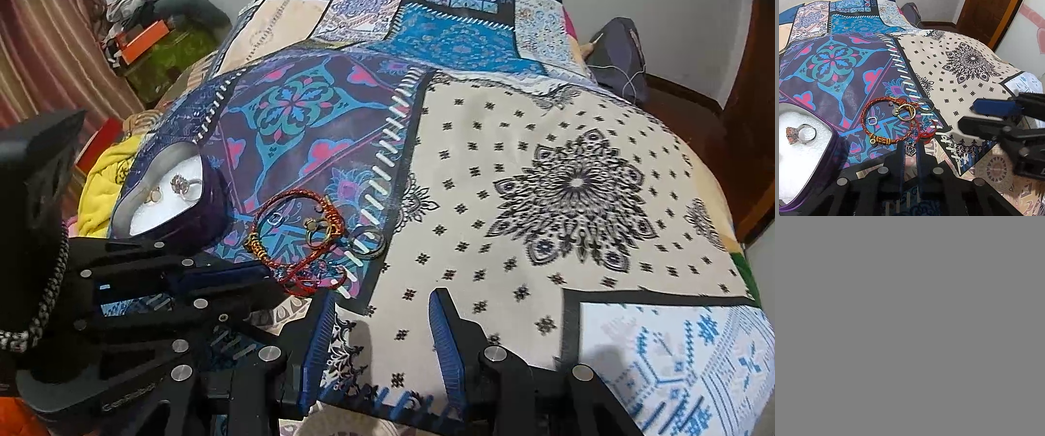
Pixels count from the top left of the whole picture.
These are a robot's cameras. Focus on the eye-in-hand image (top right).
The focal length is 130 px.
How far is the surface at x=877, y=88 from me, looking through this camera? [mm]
It's roughly 158 mm from the lens.

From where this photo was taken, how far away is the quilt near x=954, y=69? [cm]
I'd estimate 20.6 cm.

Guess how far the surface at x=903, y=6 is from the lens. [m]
Estimated at 1.231 m.

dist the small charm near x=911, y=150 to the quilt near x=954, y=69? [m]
It comes to 0.150 m.

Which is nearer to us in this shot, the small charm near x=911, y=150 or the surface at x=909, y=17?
It's the small charm near x=911, y=150.

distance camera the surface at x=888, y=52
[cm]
I'd say 18.5 cm.

